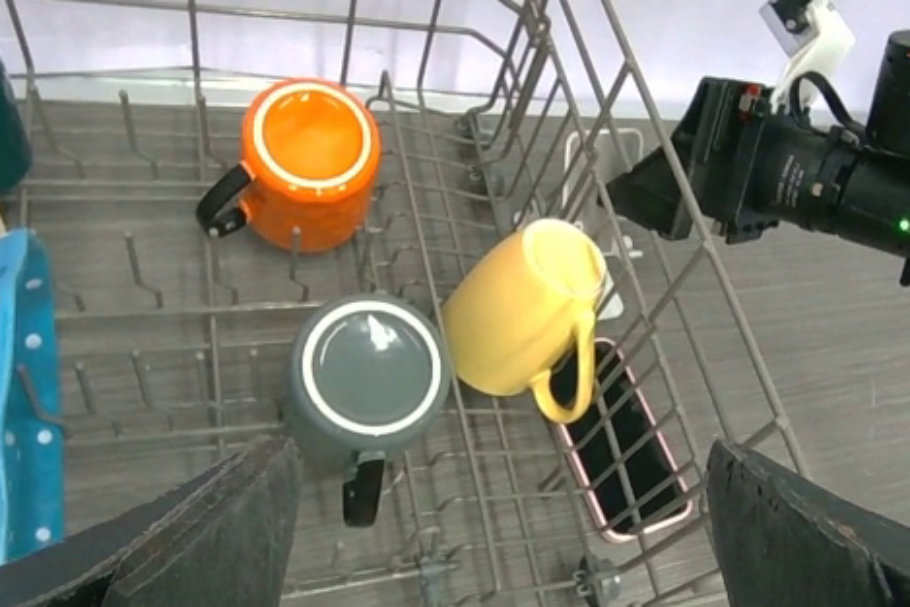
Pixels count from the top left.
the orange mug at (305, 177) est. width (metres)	0.077
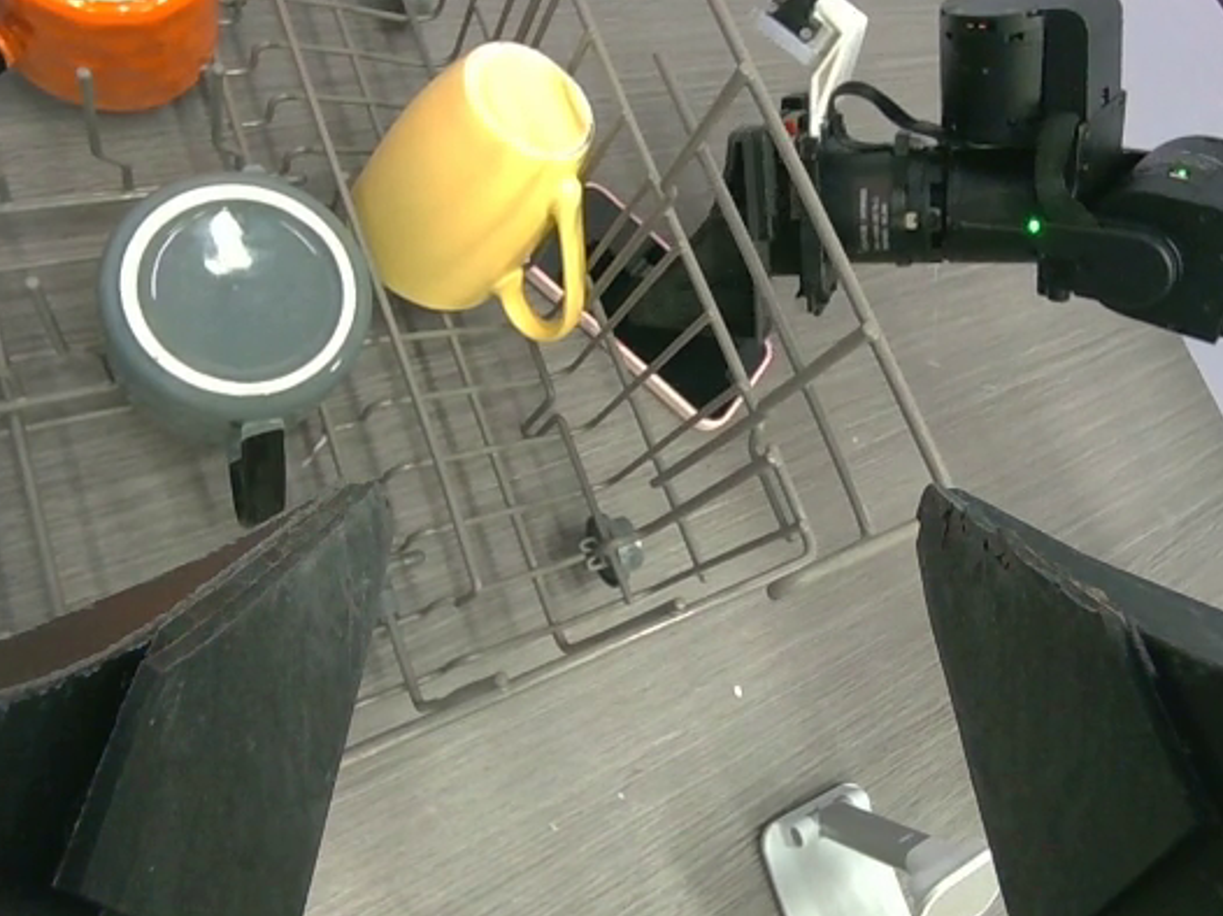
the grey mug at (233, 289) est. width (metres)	0.089
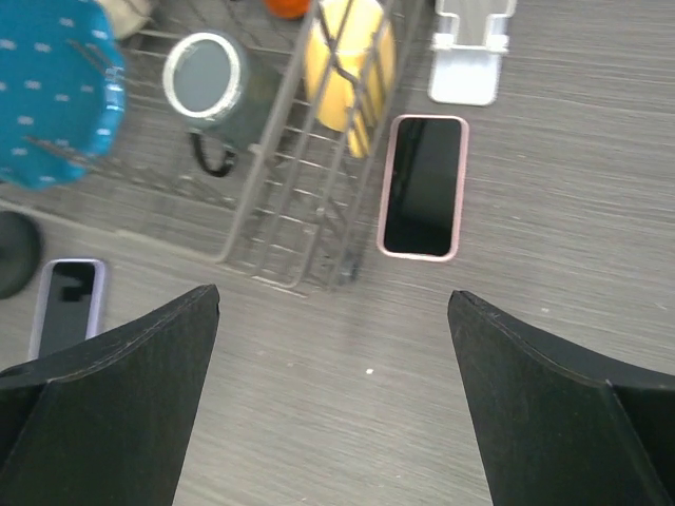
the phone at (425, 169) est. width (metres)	0.079
